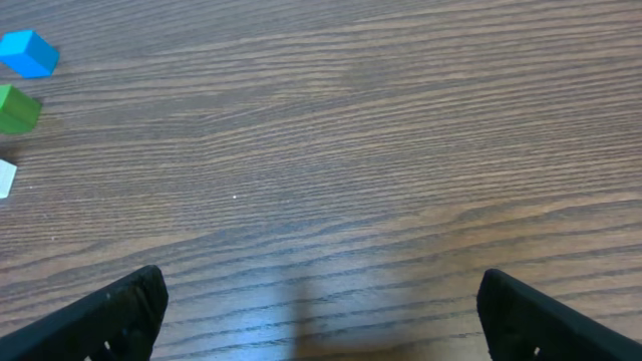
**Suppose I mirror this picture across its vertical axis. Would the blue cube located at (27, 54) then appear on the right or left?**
right

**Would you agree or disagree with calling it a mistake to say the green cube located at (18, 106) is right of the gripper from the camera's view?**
agree

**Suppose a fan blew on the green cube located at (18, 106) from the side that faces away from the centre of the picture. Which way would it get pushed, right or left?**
right

